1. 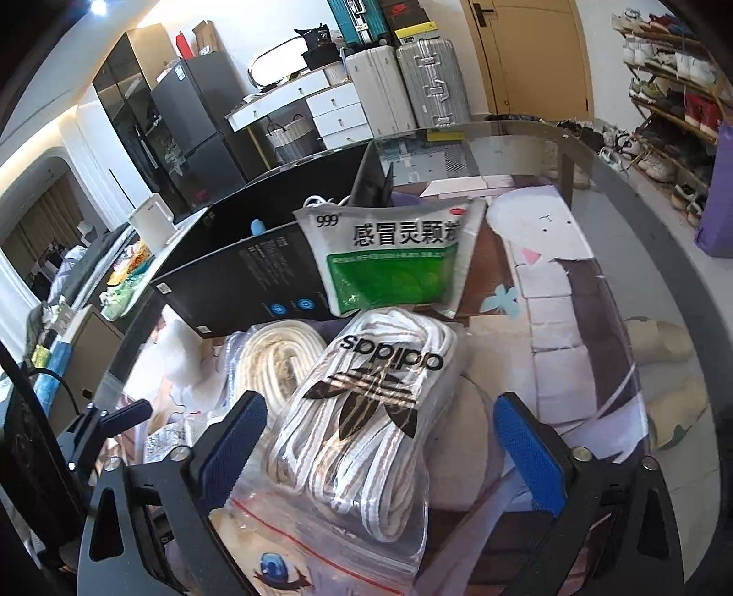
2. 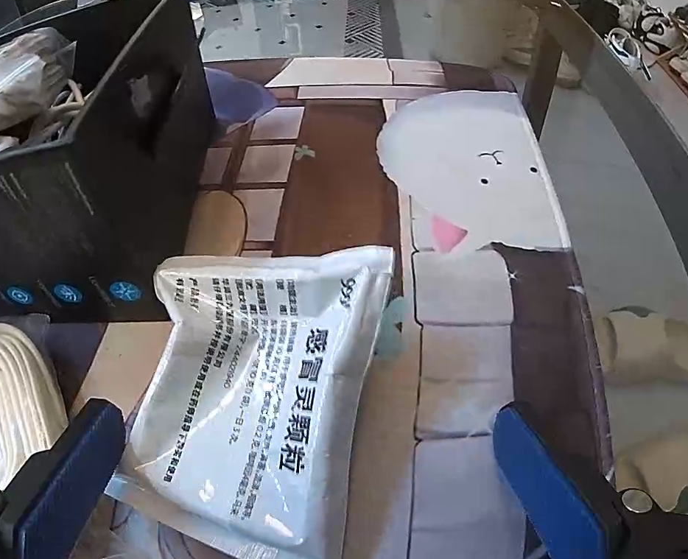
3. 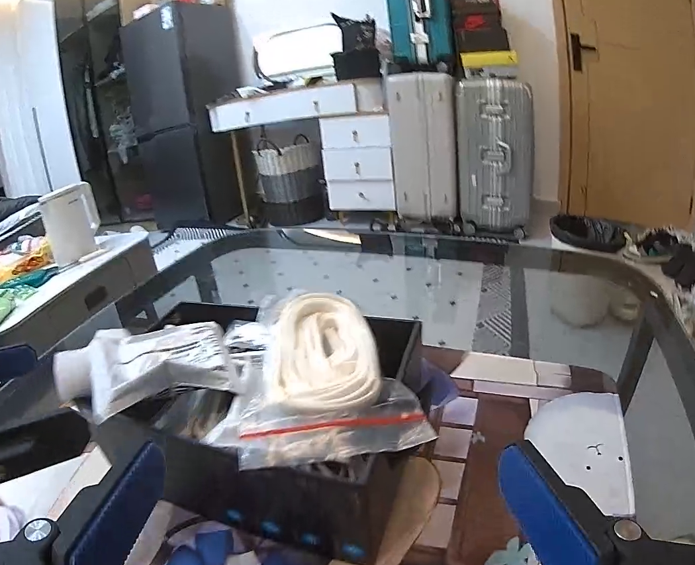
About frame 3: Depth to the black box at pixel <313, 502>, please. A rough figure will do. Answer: about 15 centimeters
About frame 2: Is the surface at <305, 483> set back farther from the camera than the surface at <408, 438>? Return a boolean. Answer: false
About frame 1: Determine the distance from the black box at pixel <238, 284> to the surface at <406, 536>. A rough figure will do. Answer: about 16 centimeters
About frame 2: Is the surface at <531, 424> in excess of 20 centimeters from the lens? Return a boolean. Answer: false
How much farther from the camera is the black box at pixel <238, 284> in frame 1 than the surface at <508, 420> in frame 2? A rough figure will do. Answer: 6 centimeters
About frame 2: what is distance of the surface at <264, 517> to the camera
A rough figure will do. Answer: about 9 centimeters
